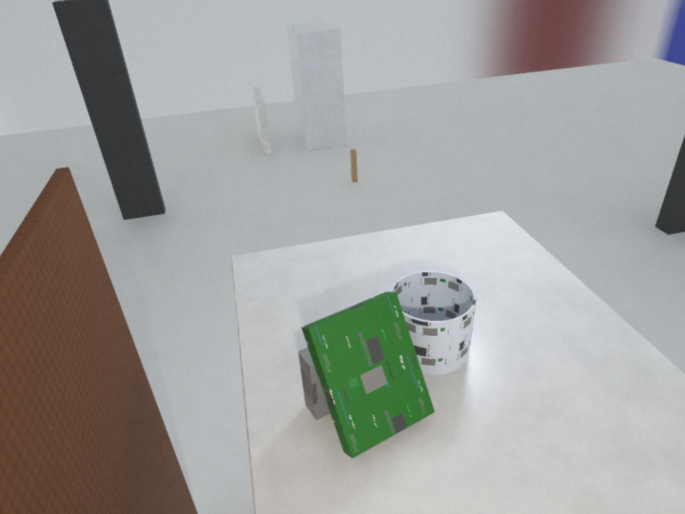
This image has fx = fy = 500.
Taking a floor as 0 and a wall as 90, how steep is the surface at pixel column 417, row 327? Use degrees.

90

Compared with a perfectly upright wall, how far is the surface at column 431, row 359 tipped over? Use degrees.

1

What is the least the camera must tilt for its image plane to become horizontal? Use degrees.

57

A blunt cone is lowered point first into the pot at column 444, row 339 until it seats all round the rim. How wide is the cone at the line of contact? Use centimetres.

11.2

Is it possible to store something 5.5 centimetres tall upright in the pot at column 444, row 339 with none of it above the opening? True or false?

true

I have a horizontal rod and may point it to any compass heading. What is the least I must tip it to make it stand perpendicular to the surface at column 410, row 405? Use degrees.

31

